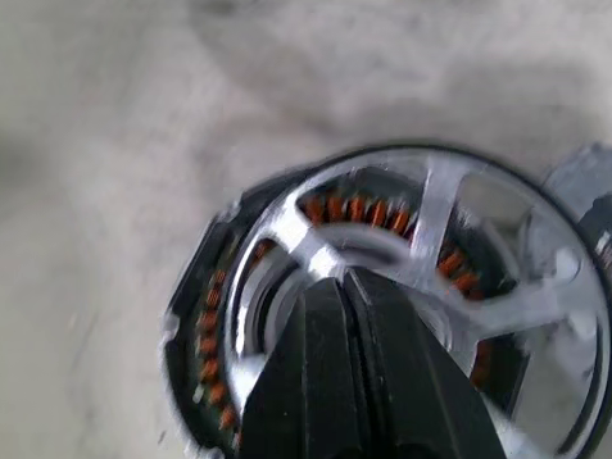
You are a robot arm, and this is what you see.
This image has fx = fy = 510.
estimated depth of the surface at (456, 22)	18 cm
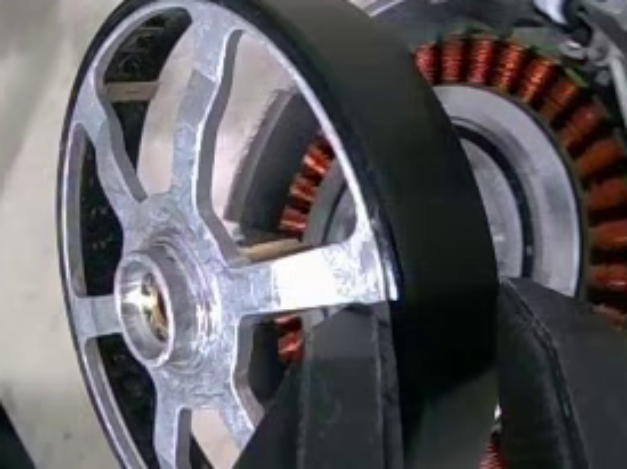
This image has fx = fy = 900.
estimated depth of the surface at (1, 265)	31 cm
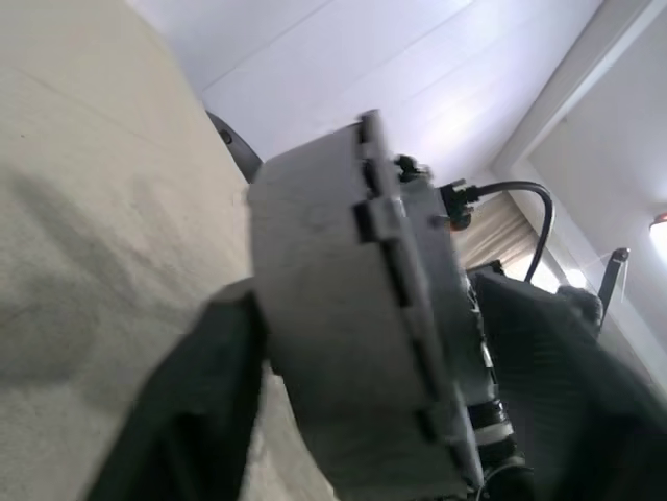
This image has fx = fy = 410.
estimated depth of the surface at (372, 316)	8 cm
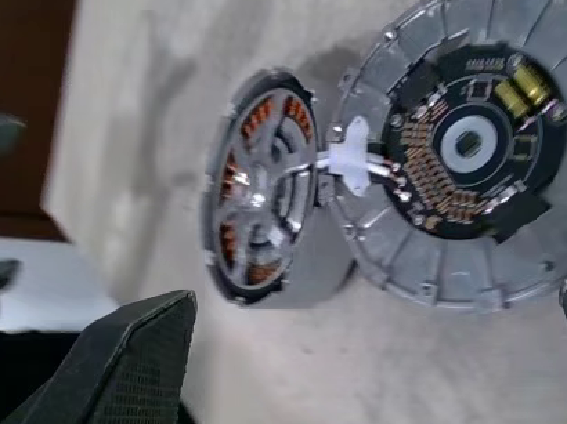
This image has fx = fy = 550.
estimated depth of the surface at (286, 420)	24 cm
